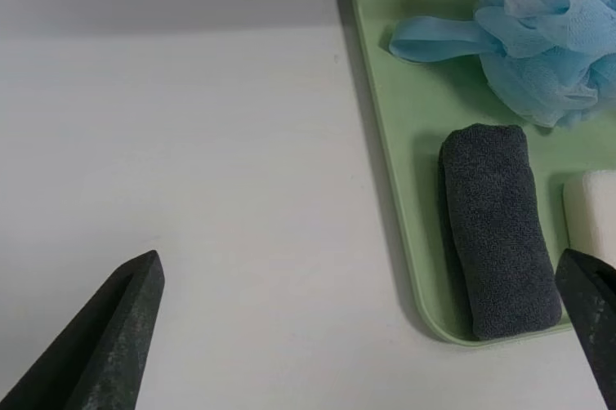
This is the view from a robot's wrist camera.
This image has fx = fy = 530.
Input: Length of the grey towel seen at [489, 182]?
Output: 125 mm
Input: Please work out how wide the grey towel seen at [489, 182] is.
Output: 48 mm
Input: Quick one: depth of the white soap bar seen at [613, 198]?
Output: 341 mm
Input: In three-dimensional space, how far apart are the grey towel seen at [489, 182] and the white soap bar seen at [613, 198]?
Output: 99 mm
